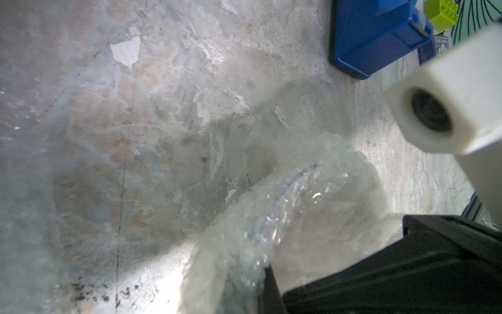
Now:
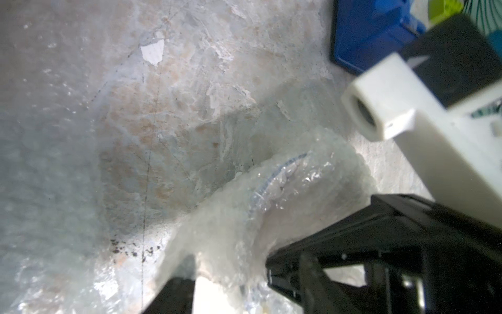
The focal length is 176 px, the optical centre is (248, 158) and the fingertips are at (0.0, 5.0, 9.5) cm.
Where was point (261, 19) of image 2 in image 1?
[255, 16]
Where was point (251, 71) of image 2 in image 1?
[244, 73]
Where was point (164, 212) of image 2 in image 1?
[143, 243]
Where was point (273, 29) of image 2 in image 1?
[268, 27]
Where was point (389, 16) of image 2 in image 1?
[395, 14]
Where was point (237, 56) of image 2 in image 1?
[228, 56]
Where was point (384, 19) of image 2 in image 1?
[390, 17]
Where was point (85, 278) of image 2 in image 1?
out of view
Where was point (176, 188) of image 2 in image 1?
[158, 213]
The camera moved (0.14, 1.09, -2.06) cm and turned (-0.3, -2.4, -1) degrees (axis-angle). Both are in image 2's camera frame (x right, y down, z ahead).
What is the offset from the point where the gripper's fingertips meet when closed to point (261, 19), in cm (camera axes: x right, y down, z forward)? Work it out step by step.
Match in image 1: (255, 16)
Lens distortion: small
Without the rotation = (255, 16) rotated by (0.3, 2.4, 1) degrees = (265, 14)
Parallax in y = 14 - 19 = -5 px, too small to triangulate
Depth ≈ 17.4 cm
Right of the camera ≈ 1.4 cm
Down from the camera ≈ -12.9 cm
Offset = (right, down, depth) - fingertips = (1.4, -12.9, 17.4) - (0.0, 5.0, 9.5) = (1.4, -17.9, 7.9) cm
Between the fingers? no
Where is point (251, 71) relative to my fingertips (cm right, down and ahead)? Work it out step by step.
Match in image 1: (244, 73)
Lens distortion: small
Without the rotation = (244, 73) rotated by (0.3, 2.4, 1) degrees = (253, 72)
Parallax in x = 253 - 251 = 2 px, too small to triangulate
Depth ≈ 16.9 cm
Right of the camera ≈ 0.3 cm
Down from the camera ≈ -7.9 cm
Offset = (right, down, depth) - fingertips = (0.3, -7.9, 16.9) - (0.0, 5.0, 9.5) = (0.3, -12.9, 7.4) cm
Between the fingers? no
